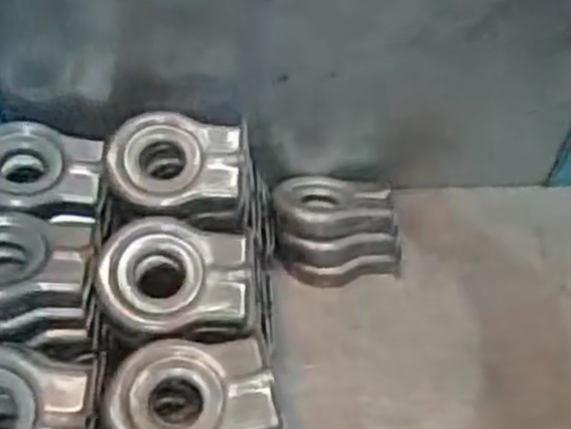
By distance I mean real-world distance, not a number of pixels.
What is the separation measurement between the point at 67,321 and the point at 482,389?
380 millimetres

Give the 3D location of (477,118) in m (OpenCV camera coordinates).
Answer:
(0.196, -0.098, 0.786)

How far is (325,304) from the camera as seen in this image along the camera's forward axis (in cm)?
78.4

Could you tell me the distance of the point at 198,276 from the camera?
631mm

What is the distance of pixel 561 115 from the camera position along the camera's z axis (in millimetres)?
777

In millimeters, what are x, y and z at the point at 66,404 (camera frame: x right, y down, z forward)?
(-162, 141, 593)

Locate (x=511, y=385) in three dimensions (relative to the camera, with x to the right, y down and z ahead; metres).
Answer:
(0.214, 0.162, 0.733)

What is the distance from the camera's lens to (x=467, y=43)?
69.8 centimetres

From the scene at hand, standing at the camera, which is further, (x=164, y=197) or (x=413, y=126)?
(x=413, y=126)

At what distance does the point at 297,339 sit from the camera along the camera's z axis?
75.6 cm

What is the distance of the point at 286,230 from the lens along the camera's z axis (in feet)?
2.555

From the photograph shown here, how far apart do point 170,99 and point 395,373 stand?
334 mm

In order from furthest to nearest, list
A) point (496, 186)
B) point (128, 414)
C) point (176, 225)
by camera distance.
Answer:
point (496, 186) → point (176, 225) → point (128, 414)

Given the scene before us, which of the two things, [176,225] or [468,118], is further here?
[468,118]

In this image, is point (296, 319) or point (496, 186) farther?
point (496, 186)

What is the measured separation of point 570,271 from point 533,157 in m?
0.127

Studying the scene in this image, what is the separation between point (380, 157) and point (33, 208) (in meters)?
0.355

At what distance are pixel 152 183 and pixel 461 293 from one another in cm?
33.3

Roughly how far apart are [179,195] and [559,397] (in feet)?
1.307

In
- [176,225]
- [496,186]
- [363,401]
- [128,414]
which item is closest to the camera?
[128,414]

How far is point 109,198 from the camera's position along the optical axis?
0.718m

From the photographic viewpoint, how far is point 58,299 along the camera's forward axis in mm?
633

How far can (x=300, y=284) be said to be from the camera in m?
0.789
